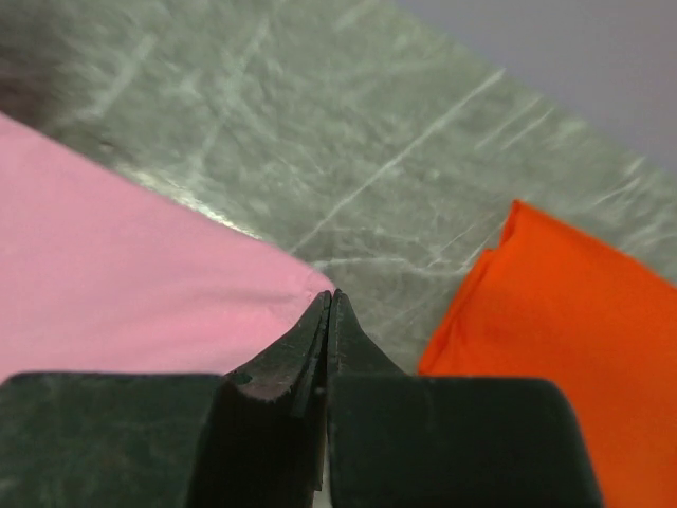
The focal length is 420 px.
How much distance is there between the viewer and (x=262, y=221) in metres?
0.385

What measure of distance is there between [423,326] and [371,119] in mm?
205

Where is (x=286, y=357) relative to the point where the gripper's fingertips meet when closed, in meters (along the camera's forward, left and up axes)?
(-0.060, 0.008, -0.004)

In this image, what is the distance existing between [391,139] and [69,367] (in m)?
0.318

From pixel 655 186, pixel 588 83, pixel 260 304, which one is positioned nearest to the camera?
pixel 260 304

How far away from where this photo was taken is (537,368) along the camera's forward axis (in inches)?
13.56

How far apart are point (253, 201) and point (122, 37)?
0.727 ft

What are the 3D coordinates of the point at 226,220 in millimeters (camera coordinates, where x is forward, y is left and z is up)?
(384, 111, 29)

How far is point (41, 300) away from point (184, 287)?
9.1cm

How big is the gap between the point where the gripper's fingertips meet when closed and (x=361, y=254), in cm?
23.4

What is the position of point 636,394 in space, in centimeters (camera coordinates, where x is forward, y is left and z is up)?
(34.3, -24.1, -11.9)

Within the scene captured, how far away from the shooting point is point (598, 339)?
0.351 meters

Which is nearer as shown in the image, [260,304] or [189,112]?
[260,304]

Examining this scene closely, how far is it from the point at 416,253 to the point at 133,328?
0.787 ft

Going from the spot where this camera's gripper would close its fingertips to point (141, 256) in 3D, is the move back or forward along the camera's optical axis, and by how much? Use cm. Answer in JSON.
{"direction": "forward", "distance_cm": 9.5}

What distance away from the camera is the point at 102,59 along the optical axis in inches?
16.17

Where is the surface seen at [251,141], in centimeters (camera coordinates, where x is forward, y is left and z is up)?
(40.0, 9.2, 10.6)

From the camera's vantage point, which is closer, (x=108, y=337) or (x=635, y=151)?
(x=108, y=337)

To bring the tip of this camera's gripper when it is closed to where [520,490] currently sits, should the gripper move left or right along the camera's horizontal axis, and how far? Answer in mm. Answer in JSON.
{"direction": "right", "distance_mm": 18}

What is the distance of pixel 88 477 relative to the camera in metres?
0.029

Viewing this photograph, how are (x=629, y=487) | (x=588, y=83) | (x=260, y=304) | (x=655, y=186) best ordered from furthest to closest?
1. (x=655, y=186)
2. (x=588, y=83)
3. (x=629, y=487)
4. (x=260, y=304)

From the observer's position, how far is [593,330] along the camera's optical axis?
35.2cm

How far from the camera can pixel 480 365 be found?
0.345 meters

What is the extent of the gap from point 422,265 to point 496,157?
0.430 ft

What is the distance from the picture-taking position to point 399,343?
36.9 cm

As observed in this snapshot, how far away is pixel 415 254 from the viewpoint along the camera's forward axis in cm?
38.4

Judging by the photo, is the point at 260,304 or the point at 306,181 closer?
the point at 260,304
